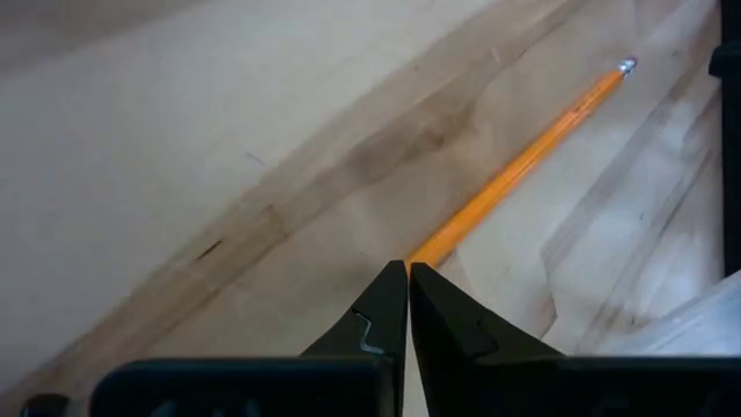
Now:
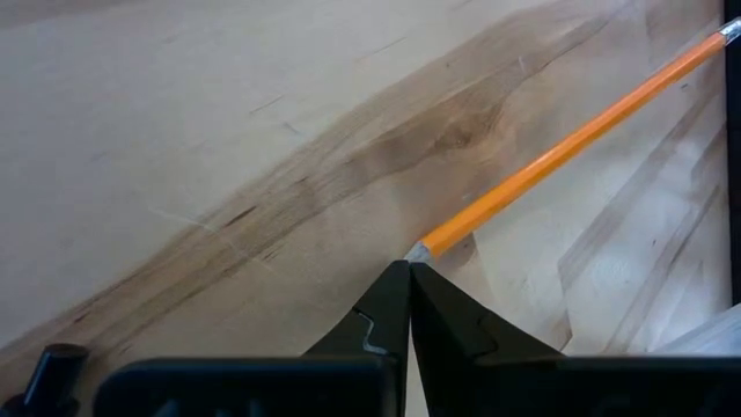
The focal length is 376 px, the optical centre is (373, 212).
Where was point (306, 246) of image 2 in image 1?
[279, 269]
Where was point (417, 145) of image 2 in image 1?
[388, 155]
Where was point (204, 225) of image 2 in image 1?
[173, 264]
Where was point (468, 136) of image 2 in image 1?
[441, 138]
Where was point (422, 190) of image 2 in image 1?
[395, 199]
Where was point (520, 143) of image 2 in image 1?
[497, 137]
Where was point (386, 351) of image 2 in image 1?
on the gripper
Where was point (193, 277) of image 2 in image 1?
[168, 314]
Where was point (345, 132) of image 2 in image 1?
[311, 153]
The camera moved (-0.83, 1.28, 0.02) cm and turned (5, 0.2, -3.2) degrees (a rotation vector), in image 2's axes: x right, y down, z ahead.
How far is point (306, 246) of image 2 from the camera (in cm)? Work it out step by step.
Match in image 1: (279, 269)
Lens distortion: small
With the camera's turn undone = (279, 269) rotated by (-5, -0.2, 3.2) degrees = (272, 298)
Parallax in y = 298 - 246 = 52 px
Pixels from centre = 298 - 212 = 86 px
Depth = (focal length * move down - pixels from centre * move ahead) / parallax = (376 * 1.28 - 86 * 0.02) / 52 = (481.28 - 1.72) / 52 = 479.56 / 52 = 9.2 cm
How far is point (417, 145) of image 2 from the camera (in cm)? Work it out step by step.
Match in image 1: (388, 155)
Lens distortion: small
With the camera's turn undone = (388, 155) rotated by (-5, -0.2, 3.2) degrees = (389, 189)
Parallax in y = 189 - 145 = 44 px
Pixels from centre = 189 - 212 = -23 px
Depth = (focal length * move down - pixels from centre * move ahead) / parallax = (376 * 1.28 - (-23) * 0.02) / 44 = (481.28 - (-0.46)) / 44 = 481.74 / 44 = 10.9 cm
